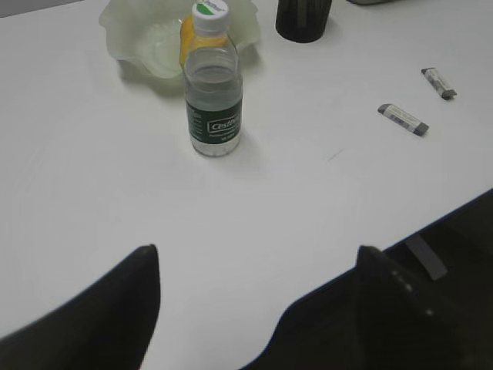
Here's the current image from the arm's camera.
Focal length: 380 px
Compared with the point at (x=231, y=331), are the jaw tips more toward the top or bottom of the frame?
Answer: top
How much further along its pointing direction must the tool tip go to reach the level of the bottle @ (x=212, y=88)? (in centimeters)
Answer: approximately 26.3 cm
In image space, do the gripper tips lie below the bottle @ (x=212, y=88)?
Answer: yes
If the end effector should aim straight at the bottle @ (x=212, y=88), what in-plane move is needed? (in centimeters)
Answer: left: 3.6 cm, up: 2.1 cm
